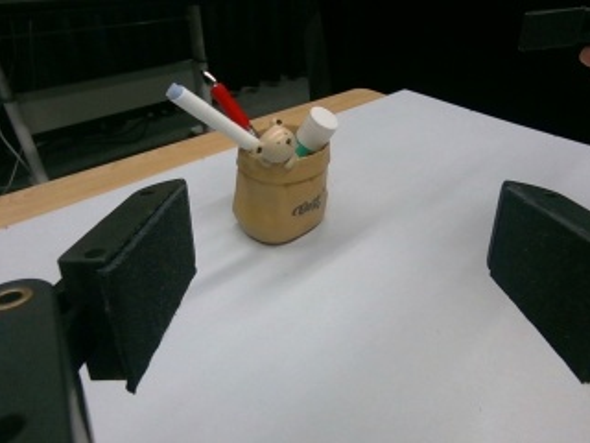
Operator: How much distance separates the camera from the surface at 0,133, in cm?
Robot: 151.2 centimeters
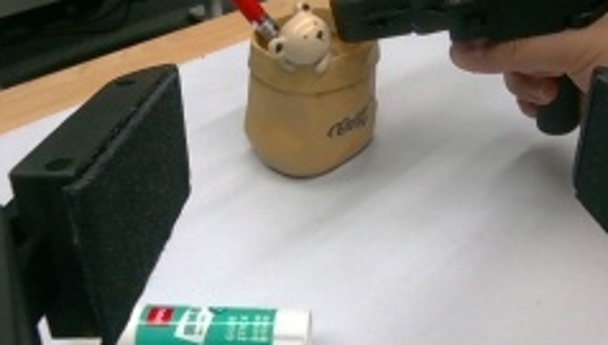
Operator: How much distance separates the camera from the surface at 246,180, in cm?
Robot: 34.5 centimeters
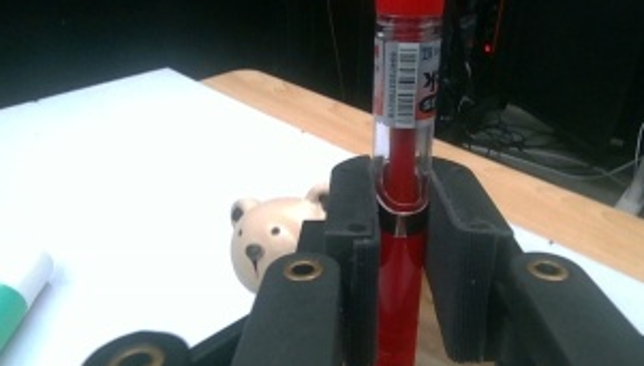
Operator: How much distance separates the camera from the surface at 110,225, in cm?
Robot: 26.8 centimeters
